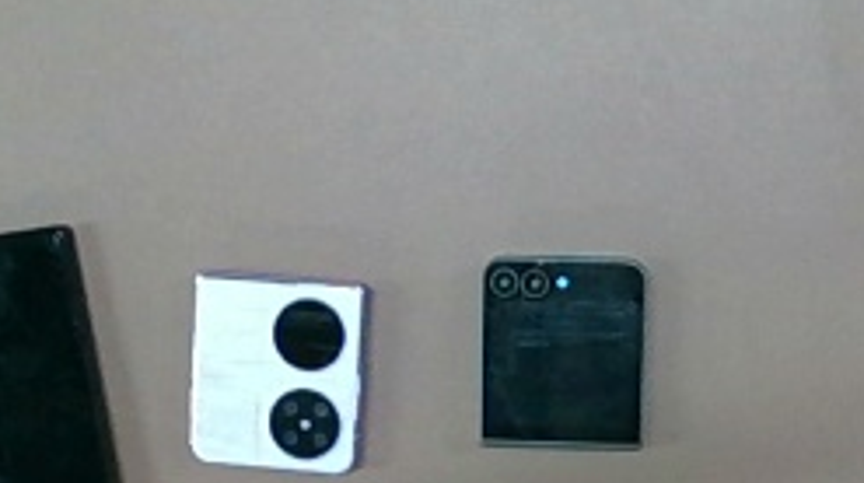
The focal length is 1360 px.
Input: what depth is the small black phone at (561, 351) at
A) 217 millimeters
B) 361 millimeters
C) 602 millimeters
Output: C
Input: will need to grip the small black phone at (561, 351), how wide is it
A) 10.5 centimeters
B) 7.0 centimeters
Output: B
